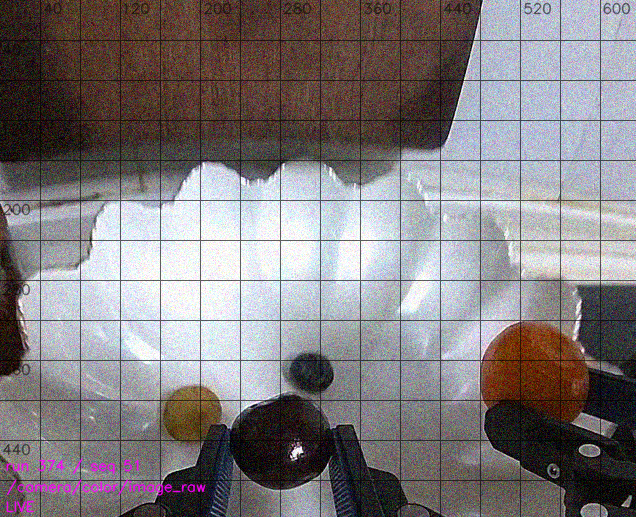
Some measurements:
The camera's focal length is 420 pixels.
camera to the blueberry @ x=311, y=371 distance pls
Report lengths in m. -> The camera depth at the blueberry @ x=311, y=371 is 0.207 meters.
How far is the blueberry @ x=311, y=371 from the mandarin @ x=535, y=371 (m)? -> Between the blueberry @ x=311, y=371 and the mandarin @ x=535, y=371, the distance is 0.114 meters.
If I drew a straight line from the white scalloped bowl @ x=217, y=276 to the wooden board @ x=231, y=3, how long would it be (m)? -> A string stretched from the white scalloped bowl @ x=217, y=276 to the wooden board @ x=231, y=3 would measure 0.152 meters.
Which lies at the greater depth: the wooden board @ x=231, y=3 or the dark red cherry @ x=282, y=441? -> Comparing the dark red cherry @ x=282, y=441 and the wooden board @ x=231, y=3, the more distant object is the wooden board.
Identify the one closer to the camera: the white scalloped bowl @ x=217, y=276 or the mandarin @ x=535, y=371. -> In the depth comparison of the white scalloped bowl @ x=217, y=276 and the mandarin @ x=535, y=371, the closer one is the mandarin.
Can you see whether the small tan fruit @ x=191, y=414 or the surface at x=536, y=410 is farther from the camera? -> Checking the small tan fruit @ x=191, y=414 against the surface at x=536, y=410, the farther from the camera turns out to be the small tan fruit @ x=191, y=414.
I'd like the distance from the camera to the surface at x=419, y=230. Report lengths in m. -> Judging by eye, the surface at x=419, y=230 is 0.263 meters from the camera.
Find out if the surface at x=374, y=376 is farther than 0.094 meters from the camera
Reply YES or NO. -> YES
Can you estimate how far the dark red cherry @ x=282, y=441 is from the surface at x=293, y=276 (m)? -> The estimated distance from the dark red cherry @ x=282, y=441 to the surface at x=293, y=276 is 0.163 meters.
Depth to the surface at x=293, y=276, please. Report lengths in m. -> Seen from the camera, the surface at x=293, y=276 lies at a depth of 0.261 meters.
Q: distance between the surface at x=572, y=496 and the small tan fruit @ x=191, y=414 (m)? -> Measured in 3D, the distance from the surface at x=572, y=496 to the small tan fruit @ x=191, y=414 is 0.155 meters.
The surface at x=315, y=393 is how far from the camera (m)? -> The distance between the camera and the surface at x=315, y=393 comes out to 0.209 meters.
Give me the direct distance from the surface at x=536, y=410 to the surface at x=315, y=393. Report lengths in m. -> Taking depth into account, the surface at x=536, y=410 and the surface at x=315, y=393 are 0.116 meters apart.
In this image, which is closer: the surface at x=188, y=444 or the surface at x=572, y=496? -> Of the surface at x=188, y=444 and the surface at x=572, y=496, the lower depth value goes to the surface at x=572, y=496.
